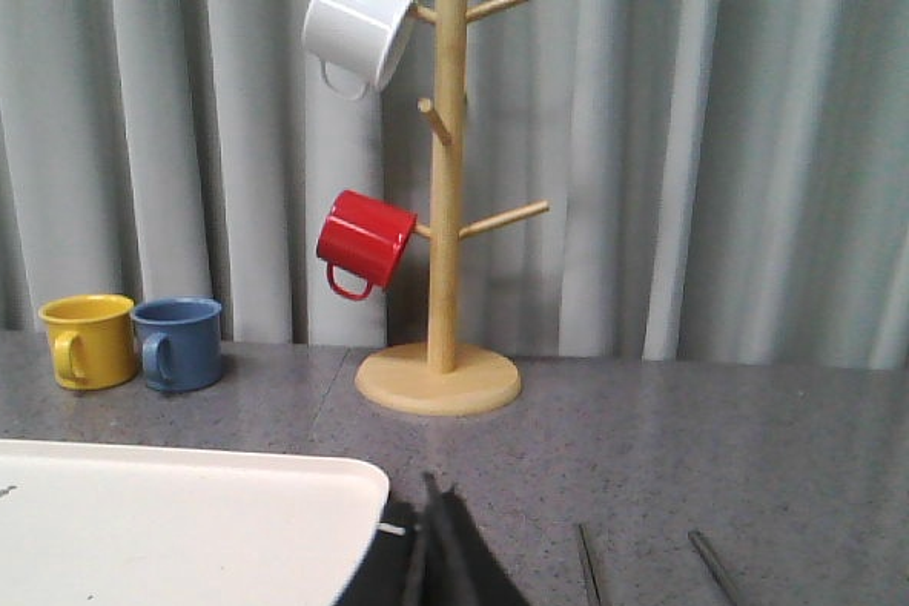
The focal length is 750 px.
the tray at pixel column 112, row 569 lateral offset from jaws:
170 mm to the left
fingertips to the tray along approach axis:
252 mm
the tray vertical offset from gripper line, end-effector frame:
190 mm down
